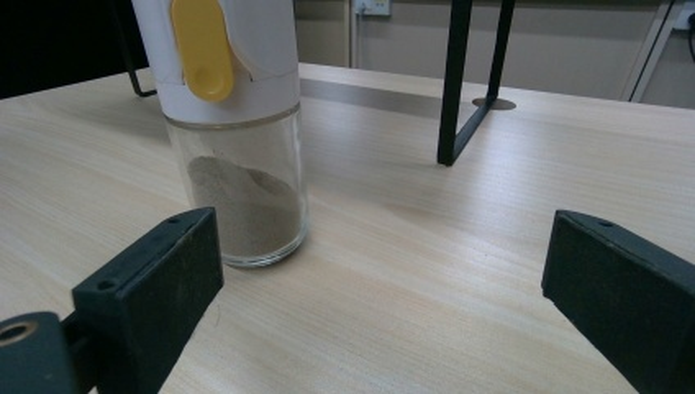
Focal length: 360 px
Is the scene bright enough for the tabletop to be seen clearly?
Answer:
Yes, the tabletop is lit well enough to be seen clearly.
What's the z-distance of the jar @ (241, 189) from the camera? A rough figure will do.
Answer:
The depth at the jar @ (241, 189) is 7 inches.
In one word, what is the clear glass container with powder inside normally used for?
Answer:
Storage
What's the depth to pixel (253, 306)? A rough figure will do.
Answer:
Relative to the camera, pixel (253, 306) sits at a depth of 7 inches.
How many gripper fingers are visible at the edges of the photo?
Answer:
Two gripper fingers
